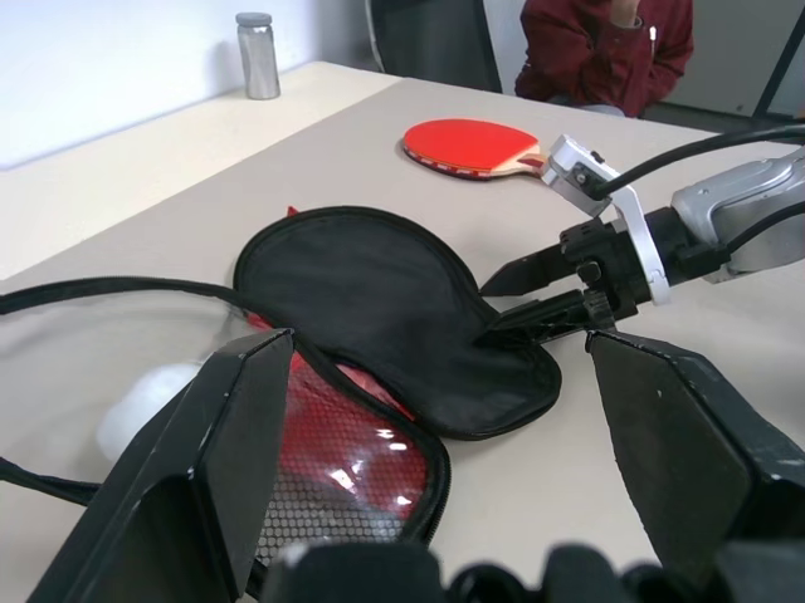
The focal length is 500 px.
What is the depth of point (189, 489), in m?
0.059
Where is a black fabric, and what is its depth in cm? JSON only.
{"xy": [359, 277], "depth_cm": 40.7}
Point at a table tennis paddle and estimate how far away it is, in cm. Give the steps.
Pixel: (462, 153)
Edges: (402, 143), (540, 155)
Apparent size = sqrt((540 - 402)**2 + (155 - 143)**2) = 139 px
Physical size ~ 16.6 cm
Distance from the camera = focal length * physical size / apparent size = 500 * 16.6 / 139 = 59.7 cm
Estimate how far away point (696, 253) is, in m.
0.277
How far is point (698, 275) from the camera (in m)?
0.282
